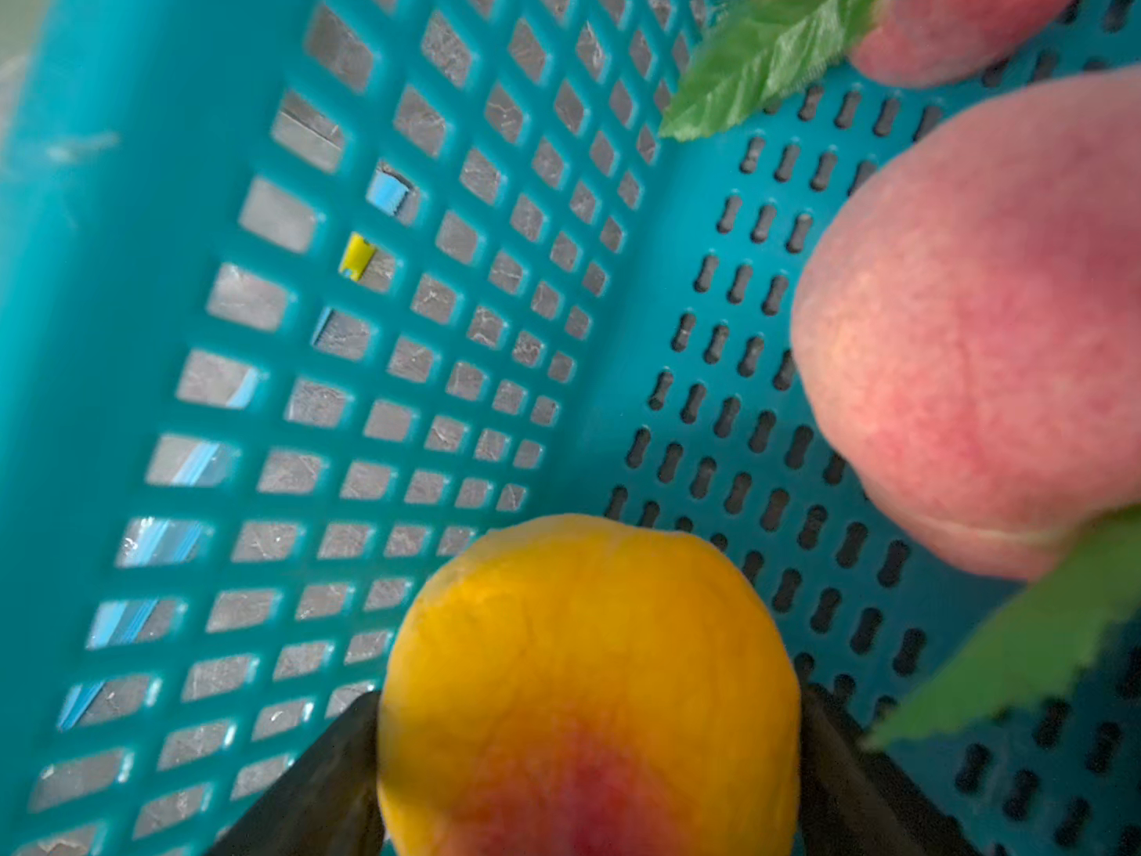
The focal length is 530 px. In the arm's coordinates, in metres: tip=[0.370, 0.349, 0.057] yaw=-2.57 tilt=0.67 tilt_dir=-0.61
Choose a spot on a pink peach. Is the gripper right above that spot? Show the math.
Pink peach: pixel (1070, 306)
Where the gripper would land: (593, 735)
Offset right in the picture ≈ 0.063 m
Offset up in the picture ≈ 0.057 m
Picture right, in the arm's axes = (cos(yaw), sin(yaw)) = (cos(-2.57), sin(-2.57)) = (-0.841, -0.541)
Picture up, in the arm's axes = (-sin(yaw), cos(yaw)) = (0.541, -0.841)
Move = offset right · picture right + offset up · picture up = 0.063 · (-0.841, -0.541) + 0.057 · (0.541, -0.841) = (-0.022, -0.082) m
Goal = tip + move = (0.370, 0.349) + (-0.022, -0.082) = (0.348, 0.267) m
Distance to move = √((-0.022)² + (-0.082)²) = 0.085 m
Lined up (within 0.02 m)? 0.085 ≥ 0.02, so no
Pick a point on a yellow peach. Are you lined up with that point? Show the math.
Yellow peach: pixel (583, 631)
Where the gripper would land: (593, 735)
Offset right in the picture ≈ 0.005 m
Offset up in the picture ≈ 0.021 m
Picture right, in the arm's axes = (cos(yaw), sin(yaw)) = (cos(-2.57), sin(-2.57)) = (-0.841, -0.541)
Picture up, in the arm's axes = (-sin(yaw), cos(yaw)) = (0.541, -0.841)
Move = offset right · picture right + offset up · picture up = 0.005 · (-0.841, -0.541) + 0.021 · (0.541, -0.841) = (0.007, -0.020) m
Goal = tip + move = (0.370, 0.349) + (0.007, -0.020) = (0.377, 0.329) m
Distance to move = √(0.007² + (-0.020)²) = 0.021 m
Lined up (within 0.02 m)? 0.021 ≥ 0.02, so no
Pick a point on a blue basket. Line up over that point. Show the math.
Blue basket: pixel (93, 224)
Where the gripper would land: (593, 735)
Offset right in the picture ≈ -0.035 m
Offset up in the picture ≈ 0.064 m
Picture right, in the arm's axes = (cos(yaw), sin(yaw)) = (cos(-2.57), sin(-2.57)) = (-0.841, -0.541)
Picture up, in the arm's axes = (-sin(yaw), cos(yaw)) = (0.541, -0.841)
Move = offset right · picture right + offset up · picture up = -0.035 · (-0.841, -0.541) + 0.064 · (0.541, -0.841) = (0.064, -0.035) m
Goal = tip + move = (0.370, 0.349) + (0.064, -0.035) = (0.434, 0.314) m
Distance to move = √(0.064² + (-0.035)²) = 0.073 m
Lined up before moving (within 0.02 m)? 0.073 ≥ 0.02, so no
